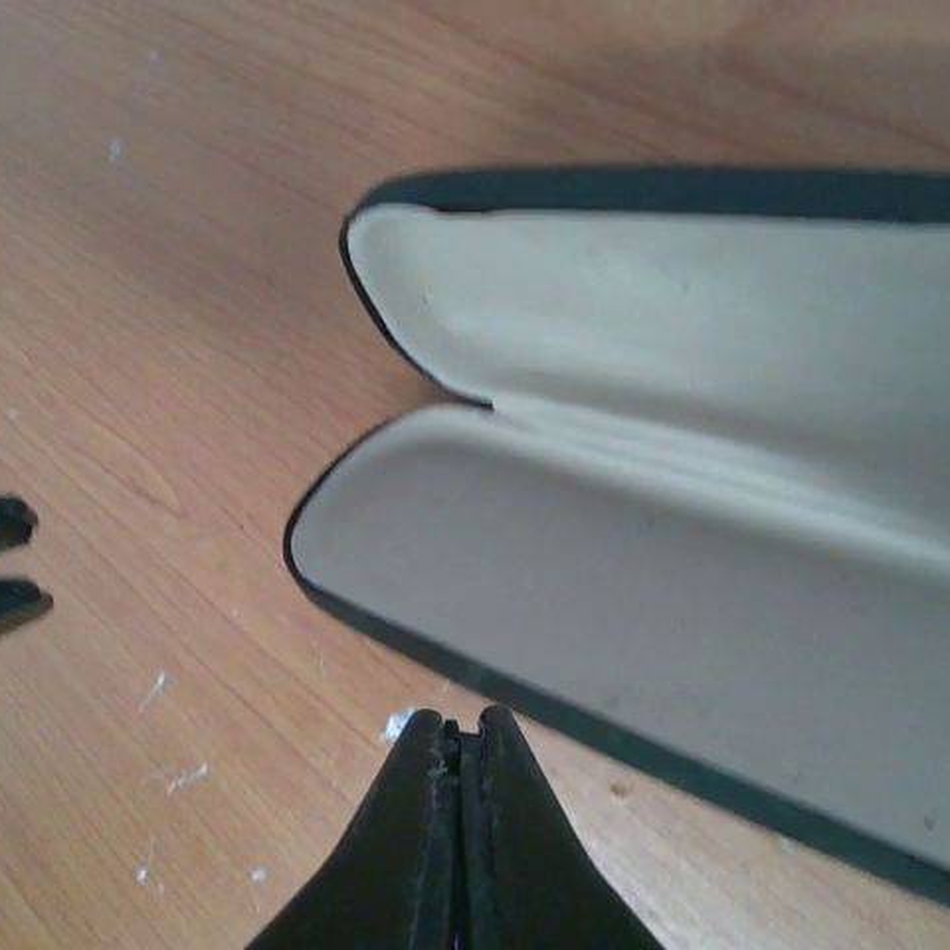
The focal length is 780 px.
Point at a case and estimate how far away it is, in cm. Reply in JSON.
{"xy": [737, 515], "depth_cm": 15.5}
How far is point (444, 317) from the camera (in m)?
0.176
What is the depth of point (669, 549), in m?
0.152
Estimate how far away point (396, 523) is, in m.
0.164
